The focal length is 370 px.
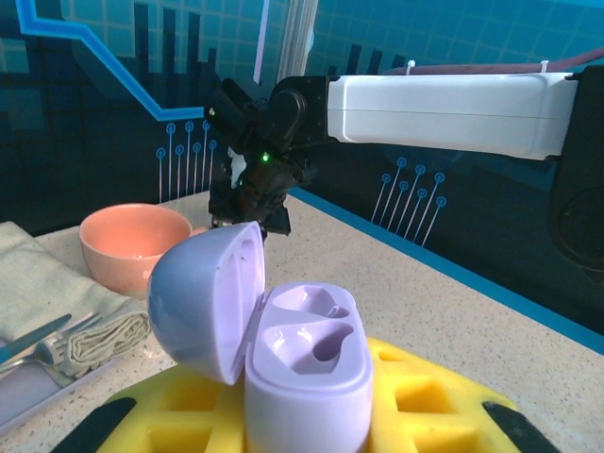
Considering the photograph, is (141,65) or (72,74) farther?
(141,65)

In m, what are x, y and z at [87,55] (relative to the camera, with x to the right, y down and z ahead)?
(-0.266, -0.212, 0.451)

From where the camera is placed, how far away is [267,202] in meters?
0.418

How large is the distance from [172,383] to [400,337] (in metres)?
0.430

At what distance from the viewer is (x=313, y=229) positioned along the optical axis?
653 mm

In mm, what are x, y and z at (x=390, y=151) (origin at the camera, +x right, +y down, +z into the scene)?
(163, -137, 678)

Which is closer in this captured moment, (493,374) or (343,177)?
(493,374)

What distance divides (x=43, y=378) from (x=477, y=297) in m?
0.553

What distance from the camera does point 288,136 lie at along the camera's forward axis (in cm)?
33.6

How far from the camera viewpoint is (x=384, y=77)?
0.299 meters

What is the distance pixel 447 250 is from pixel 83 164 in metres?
0.603

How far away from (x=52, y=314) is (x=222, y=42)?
0.471 m

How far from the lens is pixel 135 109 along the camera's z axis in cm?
53.1

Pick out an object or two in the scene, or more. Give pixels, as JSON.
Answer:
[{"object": "lilac pebble-shaped charging case", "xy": [302, 369]}]

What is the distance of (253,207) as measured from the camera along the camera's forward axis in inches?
16.68

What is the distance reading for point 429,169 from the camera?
25.36 inches

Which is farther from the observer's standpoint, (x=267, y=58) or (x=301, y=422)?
(x=267, y=58)

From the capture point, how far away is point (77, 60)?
1.460ft
